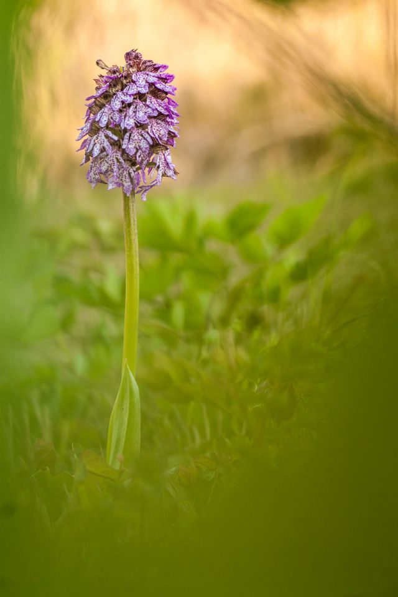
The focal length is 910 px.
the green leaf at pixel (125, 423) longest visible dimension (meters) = 0.07
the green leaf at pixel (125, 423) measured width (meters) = 0.02
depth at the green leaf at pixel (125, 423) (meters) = 0.58
